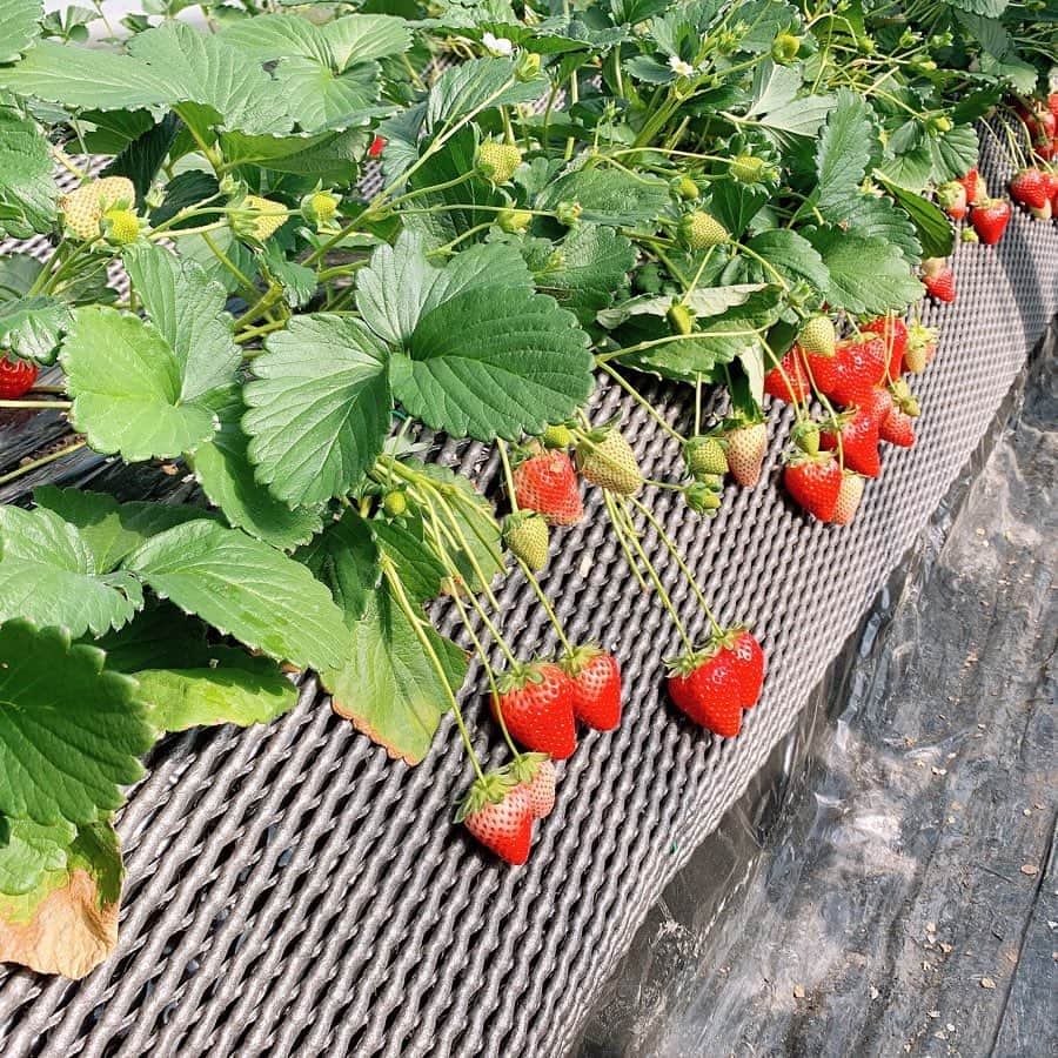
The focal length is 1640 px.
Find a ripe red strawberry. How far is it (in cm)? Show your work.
Location: (594, 687)
Opposite edges: (582, 647), (607, 730)
Size in pixels = √((607 − 582)² + (730 − 647)²) = 87 px
Actual size ≈ 3.9 cm
Depth = focal length × actual size ÷ size in pixels = 1640 × 3.9 ÷ 87 = 73.5 cm
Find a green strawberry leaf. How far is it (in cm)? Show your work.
Location: (245, 591)
Opposite edges: (148, 542), (346, 645)
Size in pixels = √((346 − 148)² + (645 − 542)²) = 223 px
Actual size ≈ 8.1 cm
Depth = focal length × actual size ÷ size in pixels = 1640 × 8.1 ÷ 223 = 59.6 cm
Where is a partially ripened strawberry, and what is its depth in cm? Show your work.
Location: (499, 816)
Opposite edges: (482, 779), (521, 863)
Size in pixels = √((521 − 482)² + (863 − 779)²) = 93 px
Actual size ≈ 3.9 cm
Depth = focal length × actual size ÷ size in pixels = 1640 × 3.9 ÷ 93 = 68.8 cm
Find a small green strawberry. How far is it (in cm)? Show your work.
Location: (609, 461)
Opposite edges: (586, 436), (635, 490)
Size in pixels = √((635 − 586)² + (490 − 436)²) = 73 px
Actual size ≈ 3.5 cm
Depth = focal length × actual size ÷ size in pixels = 1640 × 3.5 ÷ 73 = 78.6 cm
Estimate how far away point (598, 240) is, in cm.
73.8
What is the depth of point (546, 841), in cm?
72.8
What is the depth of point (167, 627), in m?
0.62
